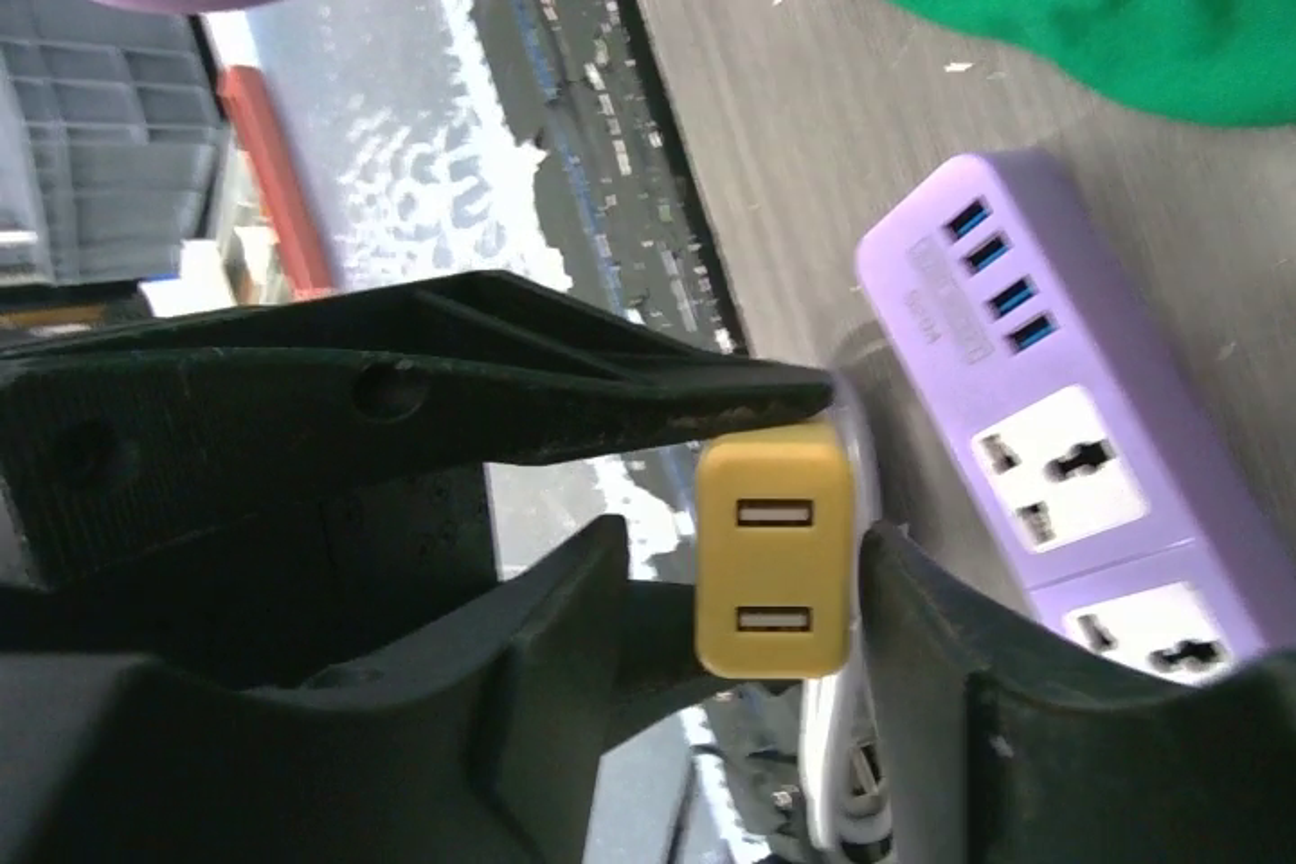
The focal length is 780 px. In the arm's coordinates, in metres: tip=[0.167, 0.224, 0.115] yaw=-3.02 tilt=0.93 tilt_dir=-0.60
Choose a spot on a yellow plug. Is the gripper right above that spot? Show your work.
Yellow plug: pixel (776, 539)
Going straight down, the gripper lands at: (958, 442)
Offset right in the image ≈ 0.019 m (measured in the arm's xy plane; from this camera angle, the point appears left of the landing spot)
Offset up in the image ≈ 0.010 m (measured in the arm's xy plane; from this camera angle, the point appears below the landing spot)
Image right, in the arm's axes = (cos(yaw), sin(yaw)) = (cos(-3.02), sin(-3.02)) = (-0.993, -0.121)
Image up, in the arm's axes = (-sin(yaw), cos(yaw)) = (0.121, -0.993)
Move = offset right × image right + offset up × image up = 0.019 × (-0.993, -0.121) + 0.010 × (0.121, -0.993) = (-0.018, -0.012) m
New position = tip + move = (0.167, 0.224) + (-0.018, -0.012) = (0.149, 0.212) m
Distance to move = √((-0.018)² + (-0.012)²) = 0.022 m
Lined up (within 0.02 m)? 0.022 ≥ 0.02, so no
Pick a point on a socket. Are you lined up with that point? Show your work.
Socket: pixel (1098, 476)
Going straight down, the gripper lands at: (958, 442)
Offset right in the image ≈ 0.036 m
Offset up in the image ≈ 0.001 m
Image right, in the arm's axes = (cos(yaw), sin(yaw)) = (cos(-3.02), sin(-3.02)) = (-0.993, -0.121)
Image up, in the arm's axes = (-sin(yaw), cos(yaw)) = (0.121, -0.993)
Move = offset right × image right + offset up × image up = 0.036 × (-0.993, -0.121) + 0.001 × (0.121, -0.993) = (-0.036, -0.005) m
New position = tip + move = (0.167, 0.224) + (-0.036, -0.005) = (0.131, 0.219) m
Distance to move = √((-0.036)² + (-0.005)²) = 0.036 m
Lined up (within 0.02 m)? 0.036 ≥ 0.02, so no
